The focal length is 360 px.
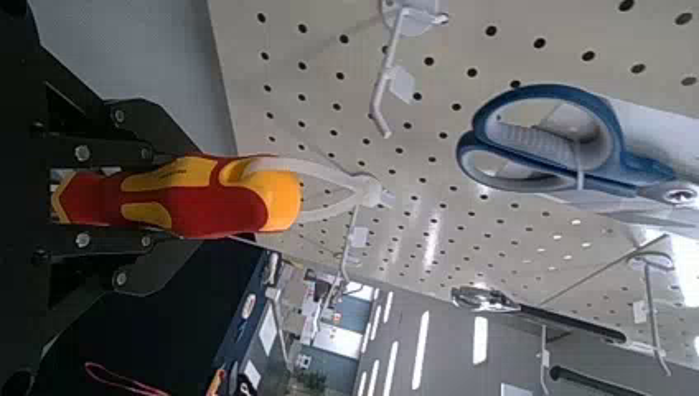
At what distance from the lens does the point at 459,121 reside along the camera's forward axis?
26.5 cm

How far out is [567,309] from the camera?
46.3 centimetres

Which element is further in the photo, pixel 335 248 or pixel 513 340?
pixel 513 340

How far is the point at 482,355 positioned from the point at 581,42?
2877mm

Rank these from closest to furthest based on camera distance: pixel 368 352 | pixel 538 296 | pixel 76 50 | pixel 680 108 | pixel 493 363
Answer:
pixel 680 108 → pixel 76 50 → pixel 538 296 → pixel 493 363 → pixel 368 352

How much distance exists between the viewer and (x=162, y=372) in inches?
53.96

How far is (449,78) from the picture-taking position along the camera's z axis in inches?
9.43

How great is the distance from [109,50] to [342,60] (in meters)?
0.245

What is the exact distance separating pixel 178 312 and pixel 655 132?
1689mm

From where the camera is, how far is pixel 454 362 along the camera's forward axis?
8.925 ft

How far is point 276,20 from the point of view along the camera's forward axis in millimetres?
237

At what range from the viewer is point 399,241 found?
427 millimetres

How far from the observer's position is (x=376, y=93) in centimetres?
16.6

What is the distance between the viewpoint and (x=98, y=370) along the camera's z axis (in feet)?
4.438

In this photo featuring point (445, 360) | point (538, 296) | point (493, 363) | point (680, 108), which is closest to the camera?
point (680, 108)

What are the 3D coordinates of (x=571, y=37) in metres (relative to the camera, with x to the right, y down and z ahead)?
(0.123, -0.093, 0.200)

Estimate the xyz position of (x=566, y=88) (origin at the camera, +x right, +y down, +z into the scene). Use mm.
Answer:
(80, -42, 132)

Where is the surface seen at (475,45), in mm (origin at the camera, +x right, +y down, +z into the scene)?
(75, -96, 217)

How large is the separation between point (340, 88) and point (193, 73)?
159mm

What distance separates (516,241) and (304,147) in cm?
23.6

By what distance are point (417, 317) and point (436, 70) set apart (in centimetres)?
312.3

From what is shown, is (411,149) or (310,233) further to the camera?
(310,233)
